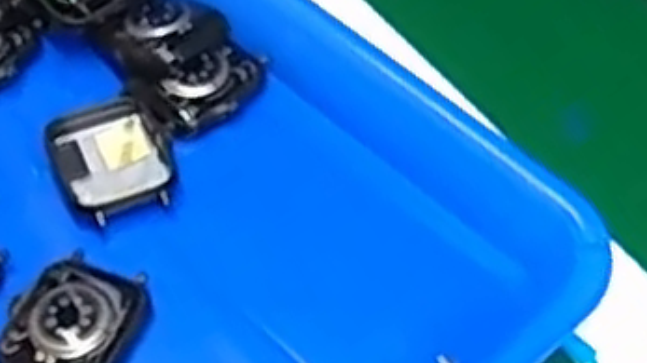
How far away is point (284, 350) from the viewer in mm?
362

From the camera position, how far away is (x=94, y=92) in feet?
1.367

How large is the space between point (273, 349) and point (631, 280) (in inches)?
4.57

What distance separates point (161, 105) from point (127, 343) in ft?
0.303

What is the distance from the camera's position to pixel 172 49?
413 millimetres

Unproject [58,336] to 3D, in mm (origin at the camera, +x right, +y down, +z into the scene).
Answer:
(-78, 46, 348)

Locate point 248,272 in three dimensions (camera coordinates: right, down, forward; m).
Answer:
(-0.024, 0.029, 0.379)

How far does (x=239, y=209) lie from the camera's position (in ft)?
1.293

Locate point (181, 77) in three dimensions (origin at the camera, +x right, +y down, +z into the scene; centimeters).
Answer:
(-4.9, -3.6, 41.3)

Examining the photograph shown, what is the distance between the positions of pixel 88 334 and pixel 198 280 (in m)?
0.042

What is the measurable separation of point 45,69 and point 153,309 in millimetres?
109

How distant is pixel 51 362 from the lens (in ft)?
1.136

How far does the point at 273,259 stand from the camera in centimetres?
38.3

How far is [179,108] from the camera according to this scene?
0.410m

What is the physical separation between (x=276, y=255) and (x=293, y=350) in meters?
0.036

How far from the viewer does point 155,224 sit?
0.385m

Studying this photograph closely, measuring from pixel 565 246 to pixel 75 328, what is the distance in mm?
148

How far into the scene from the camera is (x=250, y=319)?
36.9 cm
